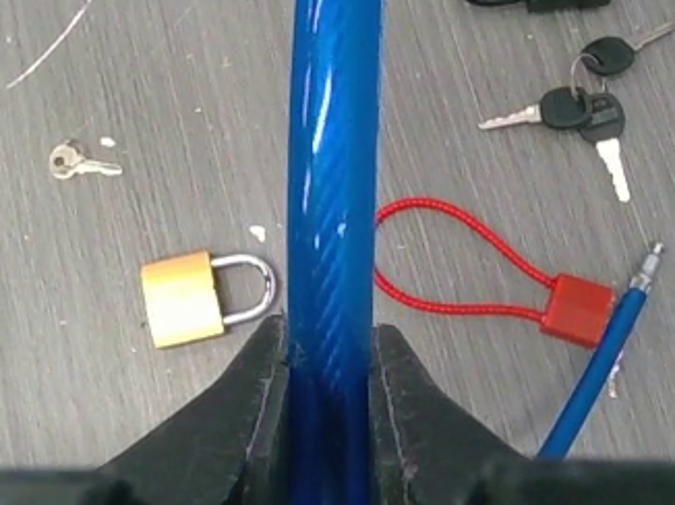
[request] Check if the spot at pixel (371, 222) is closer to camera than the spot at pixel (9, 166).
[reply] yes
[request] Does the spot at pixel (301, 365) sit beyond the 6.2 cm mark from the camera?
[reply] yes
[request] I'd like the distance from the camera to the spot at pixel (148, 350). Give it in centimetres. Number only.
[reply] 46.0
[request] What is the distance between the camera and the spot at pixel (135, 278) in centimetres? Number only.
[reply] 46.7
